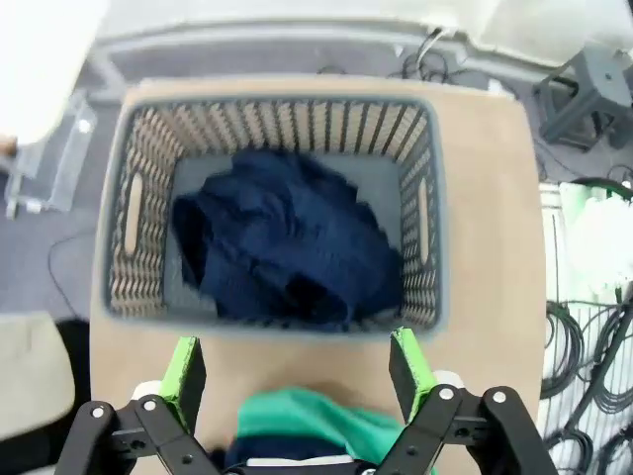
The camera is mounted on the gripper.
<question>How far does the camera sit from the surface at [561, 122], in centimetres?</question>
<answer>about 122.8 centimetres</answer>
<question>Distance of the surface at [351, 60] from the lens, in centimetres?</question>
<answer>about 147.2 centimetres</answer>
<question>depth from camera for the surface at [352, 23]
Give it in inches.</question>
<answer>about 57.1 inches</answer>
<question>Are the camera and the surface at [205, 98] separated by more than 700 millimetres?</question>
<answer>nope</answer>
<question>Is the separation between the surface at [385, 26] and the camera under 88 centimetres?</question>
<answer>nope</answer>
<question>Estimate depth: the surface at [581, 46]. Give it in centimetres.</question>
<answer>about 117.2 centimetres</answer>
